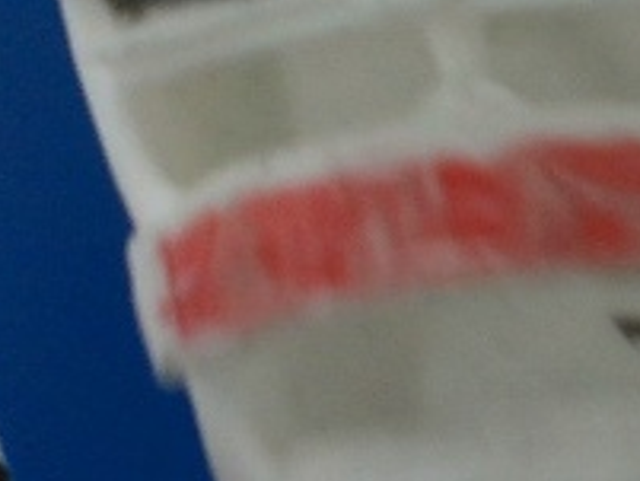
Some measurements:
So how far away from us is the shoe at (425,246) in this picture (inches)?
About 4.3 in.
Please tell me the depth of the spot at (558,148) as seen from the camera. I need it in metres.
About 0.108 m.
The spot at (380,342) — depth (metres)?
About 0.114 m.
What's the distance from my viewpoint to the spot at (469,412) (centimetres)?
About 11.5 cm.
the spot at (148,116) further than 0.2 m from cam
No.
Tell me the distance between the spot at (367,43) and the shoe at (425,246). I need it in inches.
About 0.6 in.
